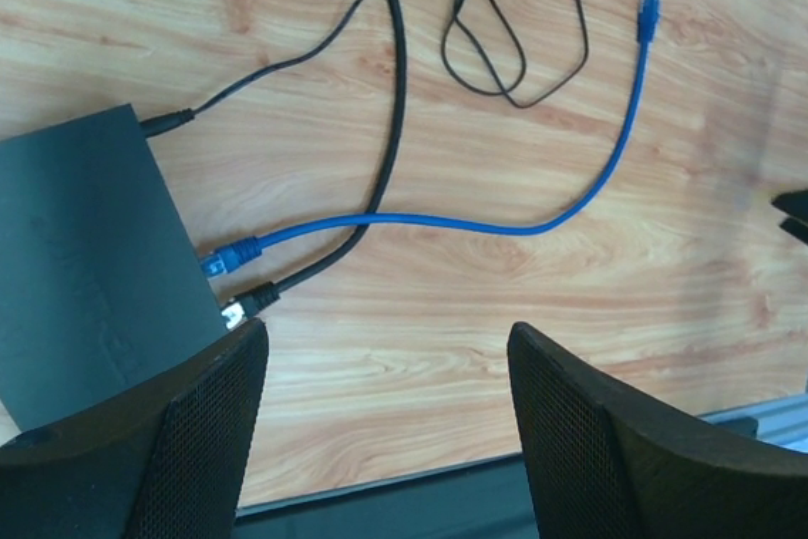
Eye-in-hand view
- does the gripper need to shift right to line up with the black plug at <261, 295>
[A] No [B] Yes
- A
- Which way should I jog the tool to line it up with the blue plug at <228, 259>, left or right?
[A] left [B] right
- A
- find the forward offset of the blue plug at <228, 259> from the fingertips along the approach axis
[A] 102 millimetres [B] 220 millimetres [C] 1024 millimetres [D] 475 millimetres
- A
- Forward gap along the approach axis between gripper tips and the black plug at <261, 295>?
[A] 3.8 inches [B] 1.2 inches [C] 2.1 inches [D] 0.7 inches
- A
